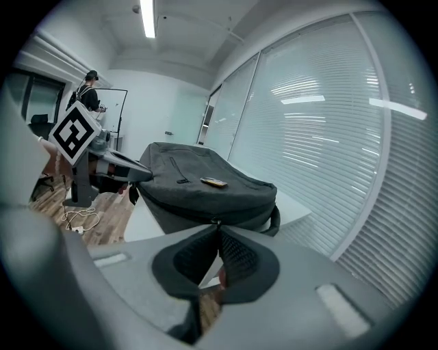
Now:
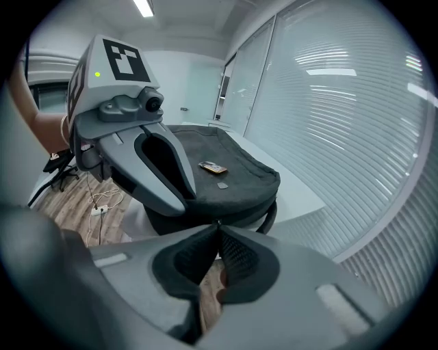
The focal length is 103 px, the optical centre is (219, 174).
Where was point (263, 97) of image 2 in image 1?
[245, 125]
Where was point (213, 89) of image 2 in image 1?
[197, 117]
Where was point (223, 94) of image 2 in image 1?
[206, 123]
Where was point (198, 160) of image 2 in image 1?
[198, 176]
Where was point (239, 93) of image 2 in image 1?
[221, 122]
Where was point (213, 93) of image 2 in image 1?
[197, 121]
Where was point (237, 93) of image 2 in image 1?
[220, 122]
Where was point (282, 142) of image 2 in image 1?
[264, 163]
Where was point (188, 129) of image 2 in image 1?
[184, 148]
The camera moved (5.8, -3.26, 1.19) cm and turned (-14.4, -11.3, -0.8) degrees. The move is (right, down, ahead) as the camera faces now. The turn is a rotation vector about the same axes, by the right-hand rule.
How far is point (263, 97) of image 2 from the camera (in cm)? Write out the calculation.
In image 1: (245, 125)
Lens distortion: too large to triangulate
Estimated depth ≈ 72.0 cm
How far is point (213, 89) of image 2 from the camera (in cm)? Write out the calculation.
In image 1: (197, 117)
Lens distortion: too large to triangulate
Estimated depth ≈ 229.6 cm
